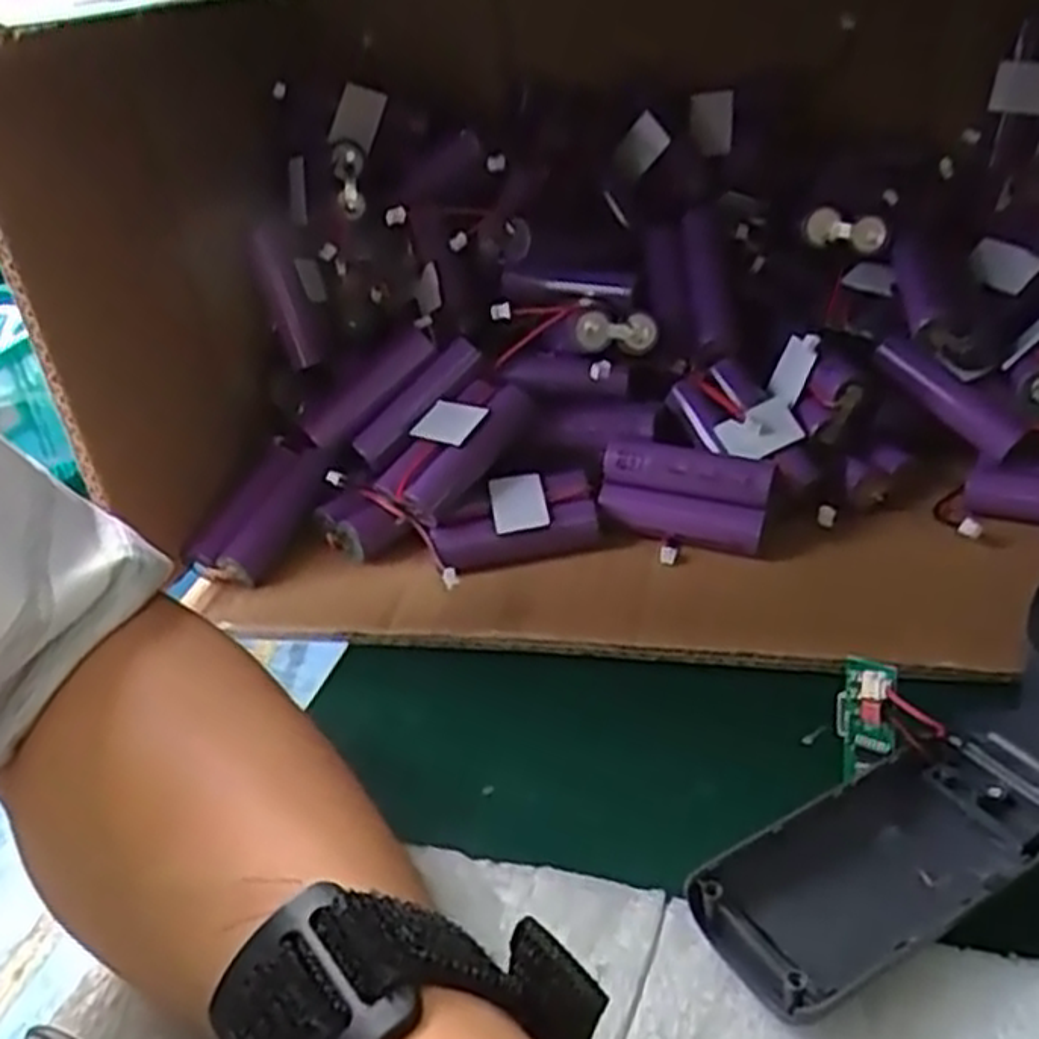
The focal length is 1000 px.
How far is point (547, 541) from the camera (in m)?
0.382
